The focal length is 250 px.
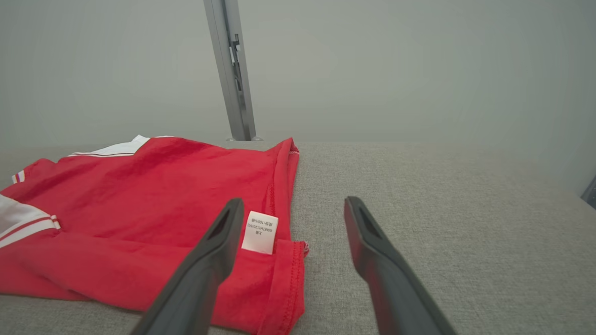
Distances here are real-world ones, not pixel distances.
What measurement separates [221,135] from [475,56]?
660mm

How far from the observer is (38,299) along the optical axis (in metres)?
0.17

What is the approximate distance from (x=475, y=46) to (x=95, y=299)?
743 millimetres

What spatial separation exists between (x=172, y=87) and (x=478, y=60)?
745 millimetres

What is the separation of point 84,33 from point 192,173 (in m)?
0.64

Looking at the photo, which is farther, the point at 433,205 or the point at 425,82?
the point at 425,82

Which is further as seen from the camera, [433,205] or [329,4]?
[329,4]

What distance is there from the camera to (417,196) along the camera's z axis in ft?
0.90

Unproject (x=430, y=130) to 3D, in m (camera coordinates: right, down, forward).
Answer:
(0.343, -0.095, 0.663)

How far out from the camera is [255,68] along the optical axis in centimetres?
64.0

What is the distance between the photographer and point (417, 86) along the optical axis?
61.1 cm

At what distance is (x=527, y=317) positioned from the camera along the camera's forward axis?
0.16 m

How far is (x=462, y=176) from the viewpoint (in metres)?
0.31

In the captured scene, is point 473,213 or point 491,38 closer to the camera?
point 473,213

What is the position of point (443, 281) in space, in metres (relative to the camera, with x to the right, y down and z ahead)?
(0.110, 0.086, 0.185)

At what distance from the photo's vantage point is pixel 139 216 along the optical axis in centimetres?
23.7

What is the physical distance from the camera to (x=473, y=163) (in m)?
0.34

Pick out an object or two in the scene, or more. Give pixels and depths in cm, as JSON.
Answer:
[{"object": "label", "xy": [261, 232], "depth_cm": 19.0}]
